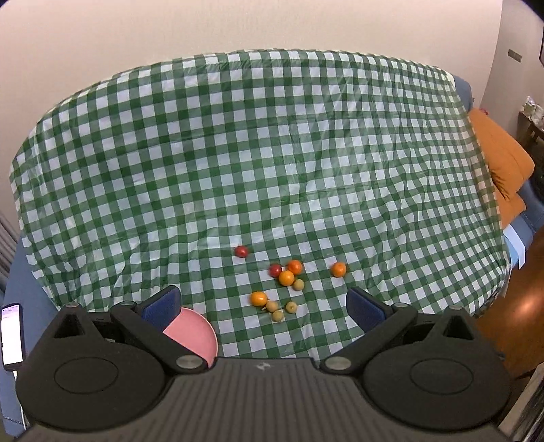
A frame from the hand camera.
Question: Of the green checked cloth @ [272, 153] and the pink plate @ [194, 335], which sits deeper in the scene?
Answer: the green checked cloth

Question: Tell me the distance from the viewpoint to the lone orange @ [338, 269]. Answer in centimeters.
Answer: 62.0cm

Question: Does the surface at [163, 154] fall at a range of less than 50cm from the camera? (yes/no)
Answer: no

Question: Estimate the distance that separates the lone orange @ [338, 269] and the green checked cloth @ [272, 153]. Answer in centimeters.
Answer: 36.8cm

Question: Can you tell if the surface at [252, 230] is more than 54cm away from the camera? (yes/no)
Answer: yes

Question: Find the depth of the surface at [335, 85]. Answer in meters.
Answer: 0.669m

